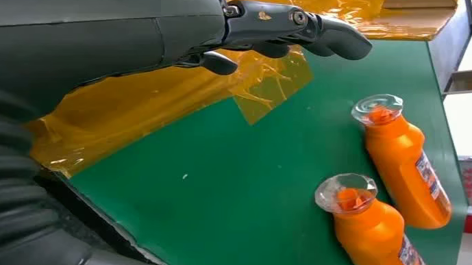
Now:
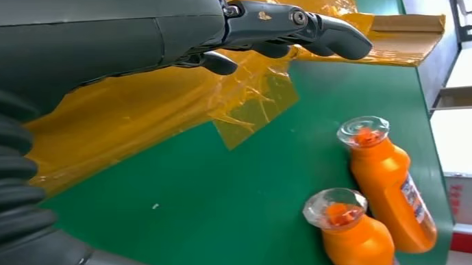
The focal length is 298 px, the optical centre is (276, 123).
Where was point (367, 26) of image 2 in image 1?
[379, 4]
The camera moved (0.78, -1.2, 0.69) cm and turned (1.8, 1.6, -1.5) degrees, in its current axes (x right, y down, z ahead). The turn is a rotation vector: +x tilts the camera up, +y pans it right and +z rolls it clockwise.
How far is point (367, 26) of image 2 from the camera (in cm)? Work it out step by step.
Match in image 1: (379, 4)
Lens distortion: small
Without the rotation = (379, 4) rotated by (-1.8, -1.6, 1.5) degrees = (372, 18)
Parallax in y = 18 - 26 = -8 px, too small to triangulate
Depth by eye ≈ 32.8 cm
